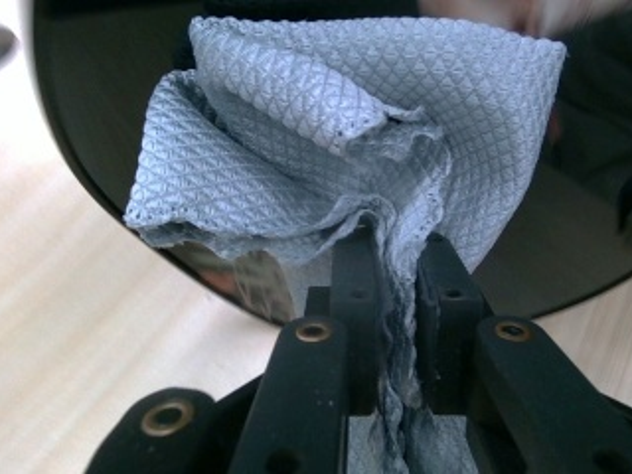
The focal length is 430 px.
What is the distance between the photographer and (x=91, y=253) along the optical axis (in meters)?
0.232

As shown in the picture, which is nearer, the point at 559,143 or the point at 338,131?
the point at 338,131

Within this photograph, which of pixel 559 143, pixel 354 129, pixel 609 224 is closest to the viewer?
pixel 354 129

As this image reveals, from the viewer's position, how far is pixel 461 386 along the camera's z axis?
0.246 feet

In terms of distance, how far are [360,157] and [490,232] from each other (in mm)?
35

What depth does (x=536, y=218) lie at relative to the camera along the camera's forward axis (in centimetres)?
14.5

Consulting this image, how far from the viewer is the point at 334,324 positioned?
6.9cm

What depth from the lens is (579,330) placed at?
210 millimetres

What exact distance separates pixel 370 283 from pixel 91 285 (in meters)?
0.190

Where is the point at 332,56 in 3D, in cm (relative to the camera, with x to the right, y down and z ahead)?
(0.3, -3.4, 8.1)

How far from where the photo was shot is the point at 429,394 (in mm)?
78

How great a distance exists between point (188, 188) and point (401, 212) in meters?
0.045

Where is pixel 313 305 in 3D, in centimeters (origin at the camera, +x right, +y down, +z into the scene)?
(0.0, 1.4, 8.5)

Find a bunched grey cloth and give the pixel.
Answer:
(344, 149)

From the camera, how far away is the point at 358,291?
7.7cm

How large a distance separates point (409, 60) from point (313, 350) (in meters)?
0.054

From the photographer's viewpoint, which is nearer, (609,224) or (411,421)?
(411,421)

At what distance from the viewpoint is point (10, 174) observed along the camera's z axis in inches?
9.94
